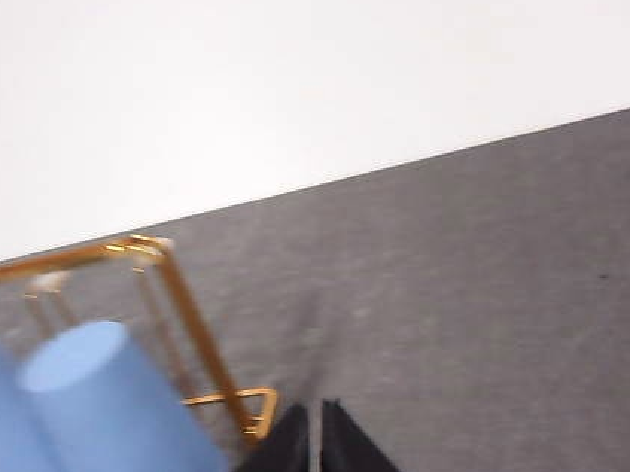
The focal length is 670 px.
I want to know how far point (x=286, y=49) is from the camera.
73.2 centimeters.
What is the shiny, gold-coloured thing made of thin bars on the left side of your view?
It looks like a metal wire rack.
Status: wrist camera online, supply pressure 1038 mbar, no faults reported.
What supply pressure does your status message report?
The reported supply pressure is 1038 mbar.
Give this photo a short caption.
Blue cups by a gold rack on grey
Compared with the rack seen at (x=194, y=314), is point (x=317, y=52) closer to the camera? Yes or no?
No.
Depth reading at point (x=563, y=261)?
51.7 centimeters.
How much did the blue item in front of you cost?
Can't tell its price from a photo
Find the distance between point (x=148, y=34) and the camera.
74.8 centimeters.
